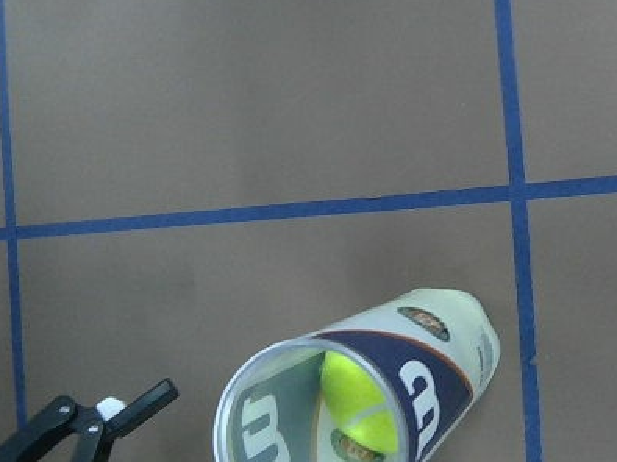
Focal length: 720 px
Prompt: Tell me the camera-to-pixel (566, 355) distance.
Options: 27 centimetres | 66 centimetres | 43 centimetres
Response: 43 centimetres

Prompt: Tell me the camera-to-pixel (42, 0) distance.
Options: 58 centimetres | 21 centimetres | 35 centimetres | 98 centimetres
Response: 58 centimetres

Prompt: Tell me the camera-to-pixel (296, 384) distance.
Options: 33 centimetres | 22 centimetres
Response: 33 centimetres

